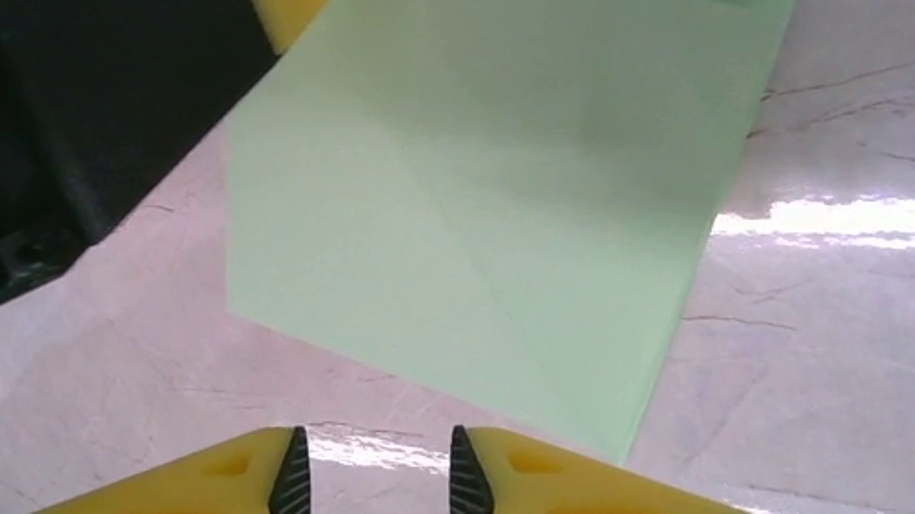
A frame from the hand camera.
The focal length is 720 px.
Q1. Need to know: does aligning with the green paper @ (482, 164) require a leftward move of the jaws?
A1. no

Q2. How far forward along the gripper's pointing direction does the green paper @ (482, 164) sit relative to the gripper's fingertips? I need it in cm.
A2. roughly 5.7 cm

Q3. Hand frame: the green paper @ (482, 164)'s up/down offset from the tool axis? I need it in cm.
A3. up: 1.7 cm

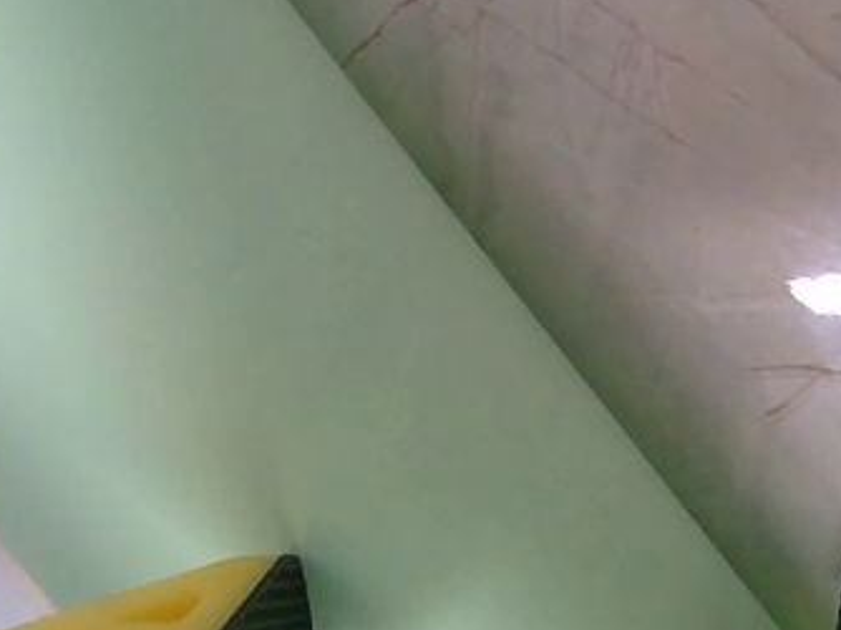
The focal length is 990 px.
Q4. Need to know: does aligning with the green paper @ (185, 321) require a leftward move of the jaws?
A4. yes

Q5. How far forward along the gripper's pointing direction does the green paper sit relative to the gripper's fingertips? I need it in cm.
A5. roughly 1.9 cm

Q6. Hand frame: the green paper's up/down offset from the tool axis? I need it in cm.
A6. up: 1.9 cm

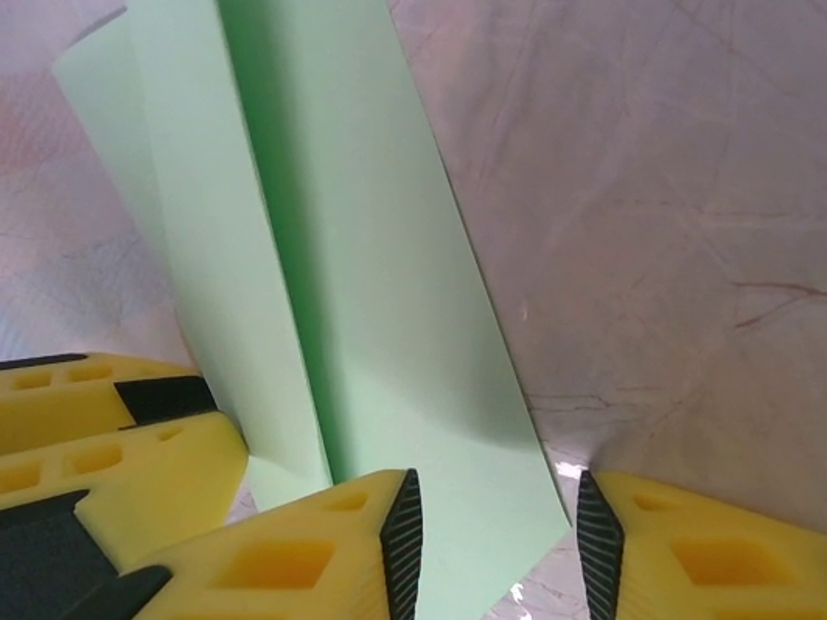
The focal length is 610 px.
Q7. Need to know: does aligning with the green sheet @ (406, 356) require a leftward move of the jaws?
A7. yes

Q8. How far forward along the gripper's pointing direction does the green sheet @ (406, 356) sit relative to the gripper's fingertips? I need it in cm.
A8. roughly 1.9 cm

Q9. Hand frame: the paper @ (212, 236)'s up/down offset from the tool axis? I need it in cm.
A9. up: 2.4 cm

